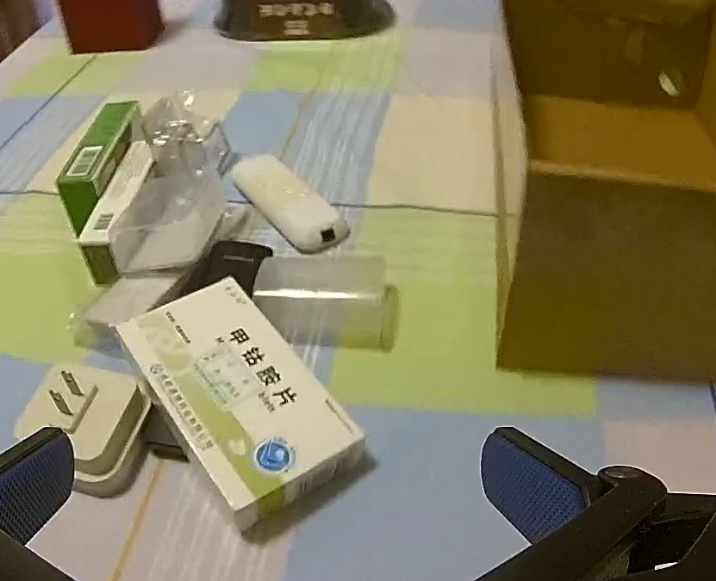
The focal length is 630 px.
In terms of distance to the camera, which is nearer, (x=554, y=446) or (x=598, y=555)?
(x=598, y=555)

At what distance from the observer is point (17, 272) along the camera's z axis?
0.416 m

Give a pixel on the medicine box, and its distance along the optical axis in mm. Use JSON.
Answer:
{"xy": [240, 402], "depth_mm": 293}

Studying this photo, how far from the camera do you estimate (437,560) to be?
0.270 m

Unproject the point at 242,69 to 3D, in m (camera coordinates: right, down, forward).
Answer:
(-0.115, -0.229, 0.631)

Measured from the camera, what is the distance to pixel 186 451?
0.289m

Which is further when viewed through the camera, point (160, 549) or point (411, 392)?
point (411, 392)

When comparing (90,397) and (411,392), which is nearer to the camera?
(90,397)

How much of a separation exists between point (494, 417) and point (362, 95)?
0.359 metres

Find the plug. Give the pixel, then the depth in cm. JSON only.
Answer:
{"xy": [90, 415], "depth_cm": 29.5}

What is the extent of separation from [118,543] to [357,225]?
0.260 meters

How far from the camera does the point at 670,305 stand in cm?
29.5

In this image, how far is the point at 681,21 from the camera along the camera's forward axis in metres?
0.486

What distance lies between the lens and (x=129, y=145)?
46.2cm

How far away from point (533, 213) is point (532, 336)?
0.078m

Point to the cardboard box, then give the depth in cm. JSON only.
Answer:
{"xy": [663, 286], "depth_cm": 28.8}

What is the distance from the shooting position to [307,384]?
306 millimetres

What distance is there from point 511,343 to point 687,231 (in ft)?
0.364

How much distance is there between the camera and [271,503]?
27.2cm

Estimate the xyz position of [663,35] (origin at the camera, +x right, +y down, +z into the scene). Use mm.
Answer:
(280, -223, 501)
